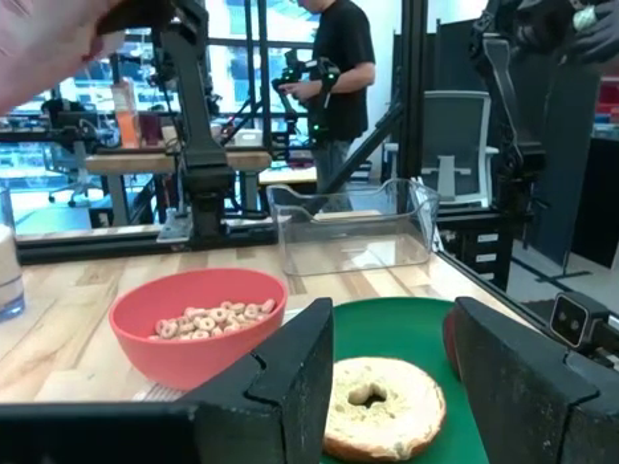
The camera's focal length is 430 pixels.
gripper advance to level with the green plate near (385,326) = 29.6 cm
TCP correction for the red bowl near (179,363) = 14.6 cm left; 14.3 cm down
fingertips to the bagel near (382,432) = 21.3 cm
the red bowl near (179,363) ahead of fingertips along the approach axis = 17.9 cm
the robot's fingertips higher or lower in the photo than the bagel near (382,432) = higher
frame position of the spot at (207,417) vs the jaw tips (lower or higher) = lower
